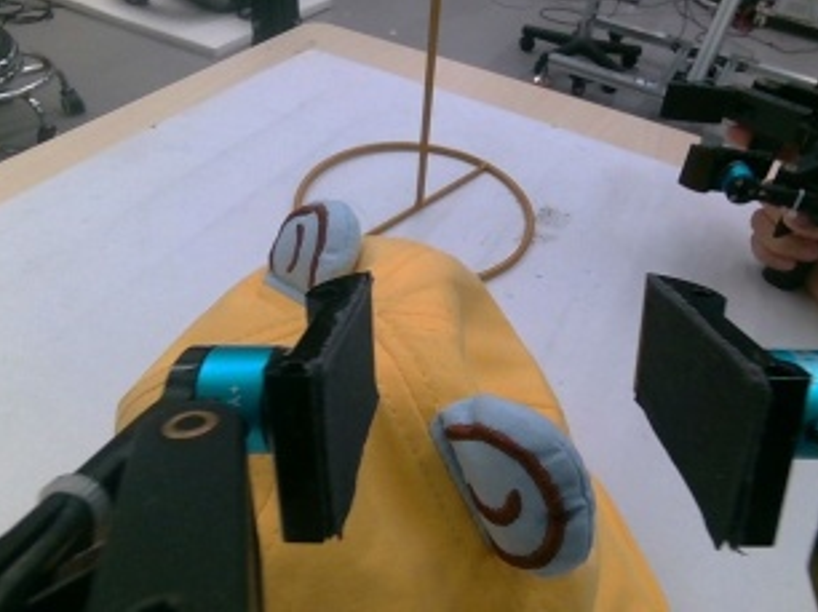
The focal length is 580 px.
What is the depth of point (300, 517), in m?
0.075
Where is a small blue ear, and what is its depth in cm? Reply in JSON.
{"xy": [517, 469], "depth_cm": 12.3}
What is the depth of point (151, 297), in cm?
31.0
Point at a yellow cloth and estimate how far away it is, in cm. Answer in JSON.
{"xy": [415, 562], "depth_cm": 13.8}
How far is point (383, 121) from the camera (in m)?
0.476
